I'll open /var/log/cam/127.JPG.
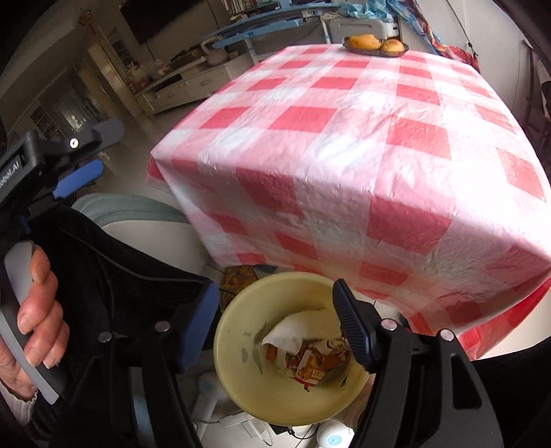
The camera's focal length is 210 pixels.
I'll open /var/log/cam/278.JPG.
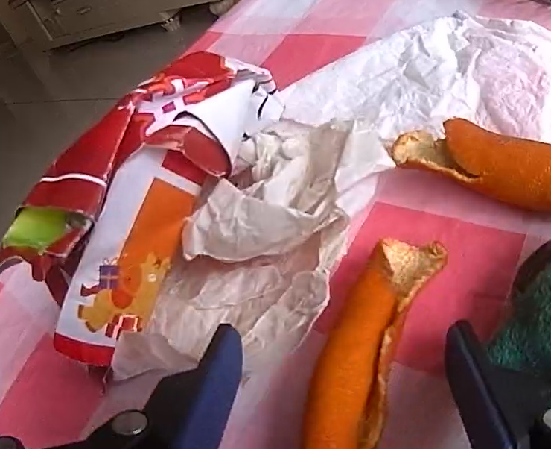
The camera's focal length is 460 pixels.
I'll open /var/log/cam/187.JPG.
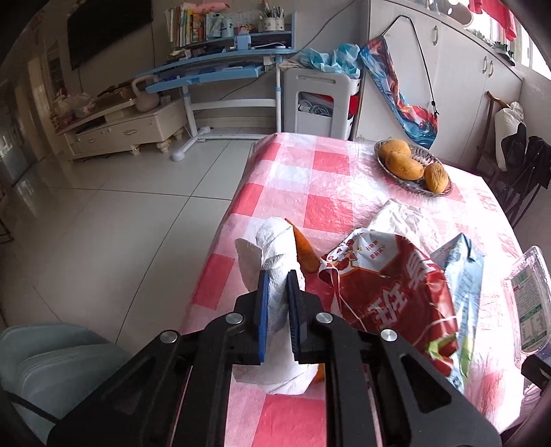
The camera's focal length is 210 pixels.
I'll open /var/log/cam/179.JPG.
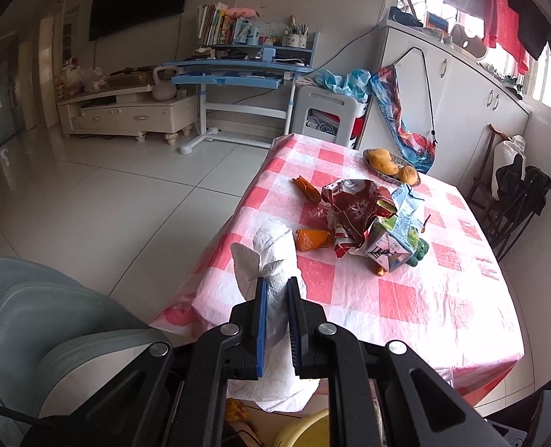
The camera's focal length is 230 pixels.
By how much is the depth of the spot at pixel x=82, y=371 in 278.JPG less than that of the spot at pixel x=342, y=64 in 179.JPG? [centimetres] 95.4 centimeters
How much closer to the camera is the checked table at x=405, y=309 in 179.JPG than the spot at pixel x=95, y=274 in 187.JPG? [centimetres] 40.2 centimeters
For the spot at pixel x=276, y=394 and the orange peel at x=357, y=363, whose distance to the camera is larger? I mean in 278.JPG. The spot at pixel x=276, y=394
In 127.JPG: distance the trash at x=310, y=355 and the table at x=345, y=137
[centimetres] 36.7 centimeters
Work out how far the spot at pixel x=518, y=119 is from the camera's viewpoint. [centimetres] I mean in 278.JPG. 14.7 centimeters
